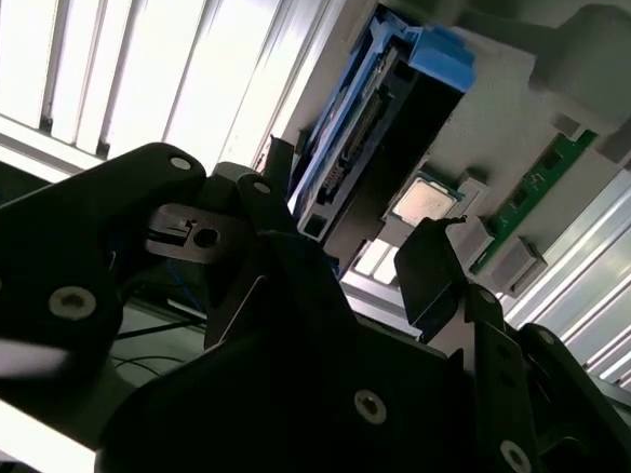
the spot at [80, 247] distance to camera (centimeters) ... 7.1
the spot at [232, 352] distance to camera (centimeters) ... 7.3
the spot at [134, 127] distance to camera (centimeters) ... 28.7
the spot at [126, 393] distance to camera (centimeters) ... 6.5
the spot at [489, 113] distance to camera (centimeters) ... 26.0
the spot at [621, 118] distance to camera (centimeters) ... 12.5
